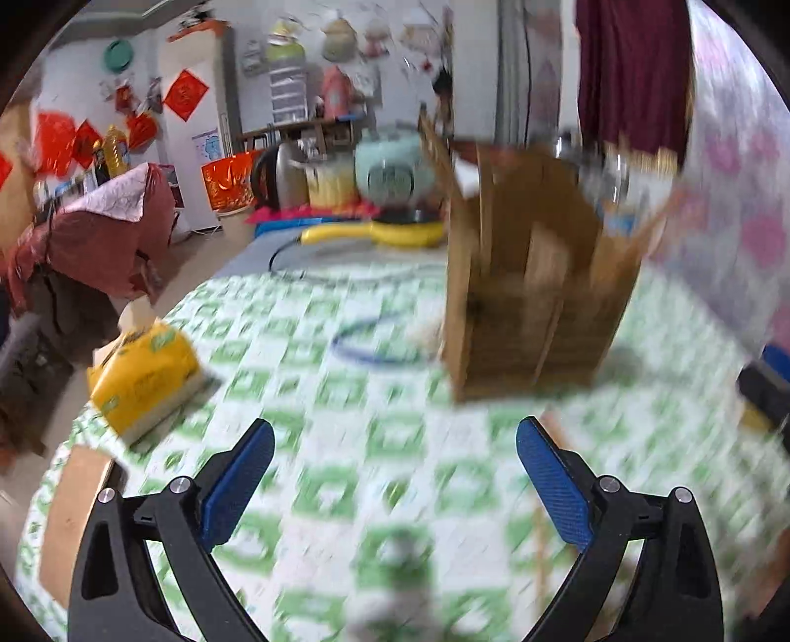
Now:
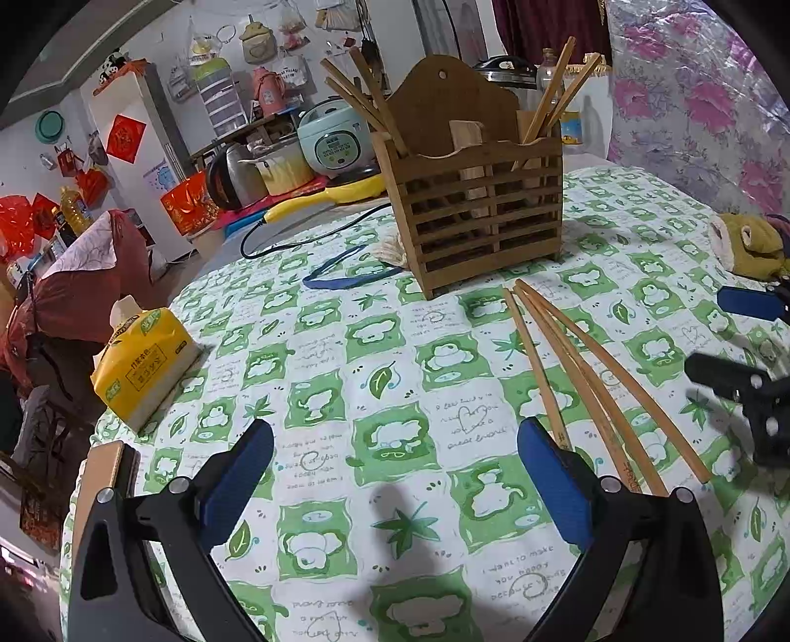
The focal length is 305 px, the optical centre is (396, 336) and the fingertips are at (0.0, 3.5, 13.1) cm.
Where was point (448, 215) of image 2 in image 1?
[505, 332]
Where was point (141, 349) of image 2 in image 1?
[148, 369]
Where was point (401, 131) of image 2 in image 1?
[493, 243]
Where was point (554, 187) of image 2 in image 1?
[608, 324]
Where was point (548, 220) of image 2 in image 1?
[592, 352]
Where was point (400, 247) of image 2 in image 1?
[439, 336]
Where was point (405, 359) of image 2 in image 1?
[423, 475]
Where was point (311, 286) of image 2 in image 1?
[339, 350]
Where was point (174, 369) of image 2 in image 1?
[178, 395]
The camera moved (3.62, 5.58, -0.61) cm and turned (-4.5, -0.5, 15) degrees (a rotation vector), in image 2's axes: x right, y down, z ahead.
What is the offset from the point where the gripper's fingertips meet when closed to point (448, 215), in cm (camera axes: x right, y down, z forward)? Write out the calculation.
Match in image 1: (505, 332)
Lens distortion: too large to triangulate
Depth ≈ 21.0 cm
Right of the camera ≈ 3.8 cm
Down from the camera ≈ -9.0 cm
From the fingertips = (right, down, depth) - fingertips = (3.8, -9.0, 21.0) - (0.0, 3.5, 13.1) = (3.8, -12.5, 7.9) cm
Would closing now pinch that exact spot? no
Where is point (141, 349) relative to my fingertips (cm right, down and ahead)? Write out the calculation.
Match in image 1: (148, 369)
Lens distortion: too large to triangulate
Depth ≈ 21.1 cm
Right of the camera ≈ -23.9 cm
Down from the camera ≈ 1.2 cm
From the fingertips = (right, down, depth) - fingertips = (-23.9, 1.2, 21.1) - (0.0, 3.5, 13.1) = (-23.9, -2.3, 8.0) cm
Would closing now pinch that exact spot? no
